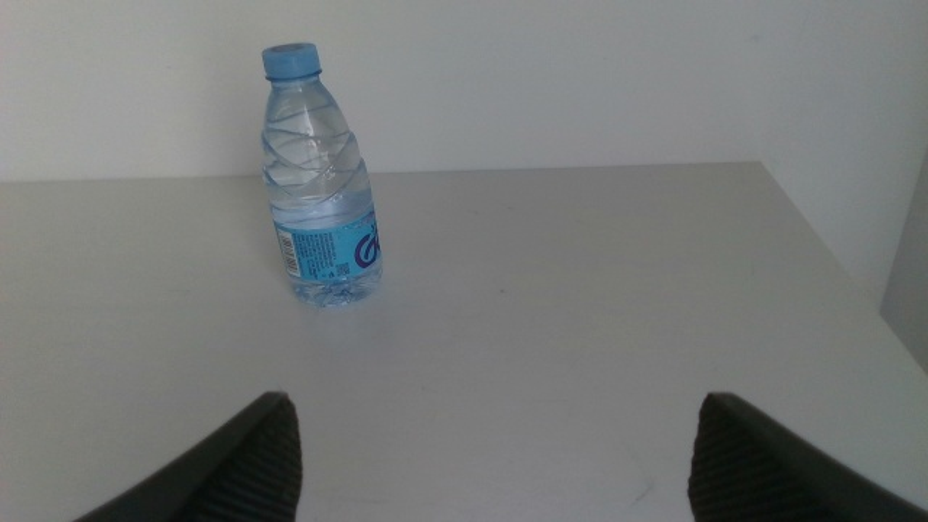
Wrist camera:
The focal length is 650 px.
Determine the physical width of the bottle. About 6.1 cm.
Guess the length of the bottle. About 16.7 cm.
